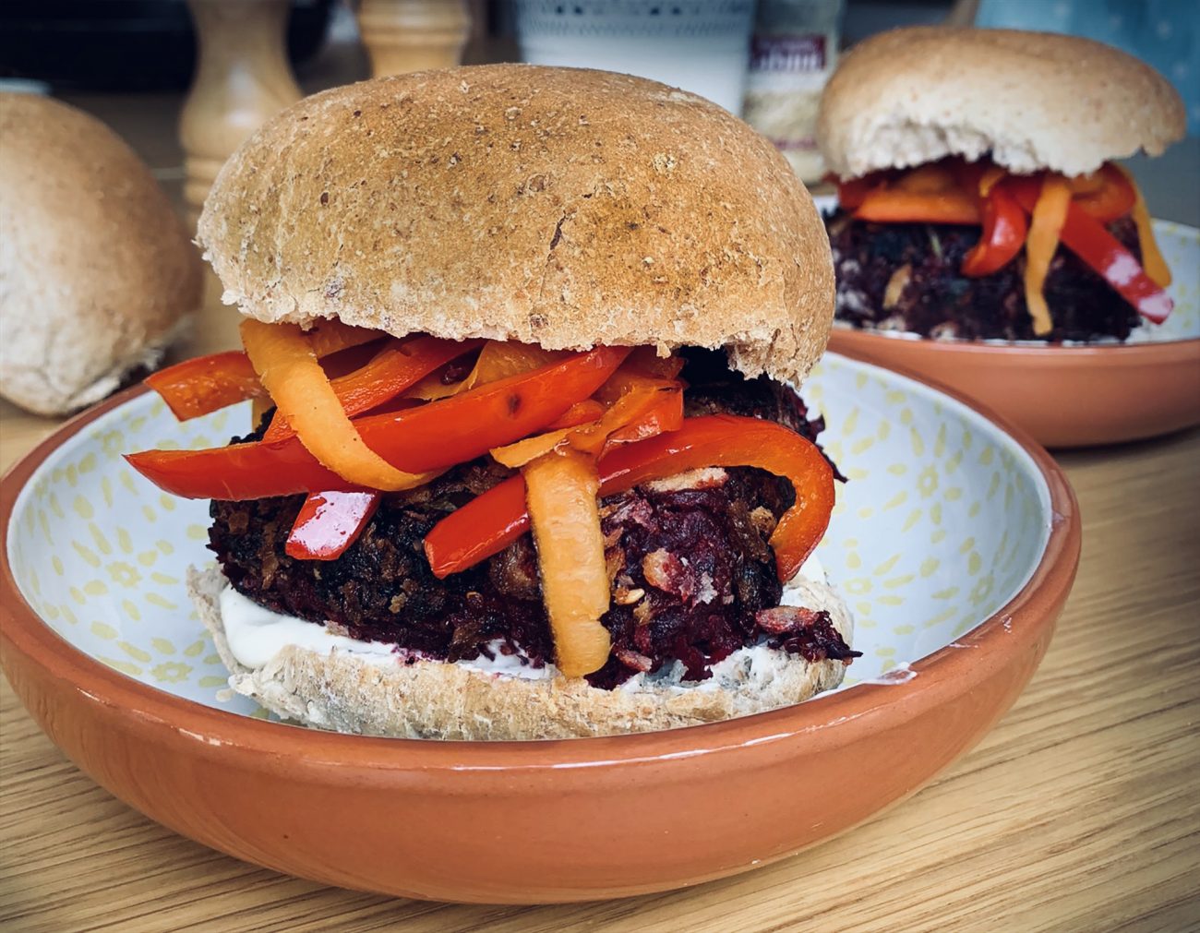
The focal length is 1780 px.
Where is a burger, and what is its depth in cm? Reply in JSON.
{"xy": [512, 412], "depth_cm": 27.7}
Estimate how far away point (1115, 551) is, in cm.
38.3
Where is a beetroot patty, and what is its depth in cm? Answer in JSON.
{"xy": [497, 599], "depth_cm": 28.7}
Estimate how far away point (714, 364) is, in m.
0.320
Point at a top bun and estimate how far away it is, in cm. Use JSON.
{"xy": [526, 219], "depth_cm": 27.2}
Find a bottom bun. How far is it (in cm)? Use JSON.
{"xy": [514, 697], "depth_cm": 28.4}
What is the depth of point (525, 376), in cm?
27.7
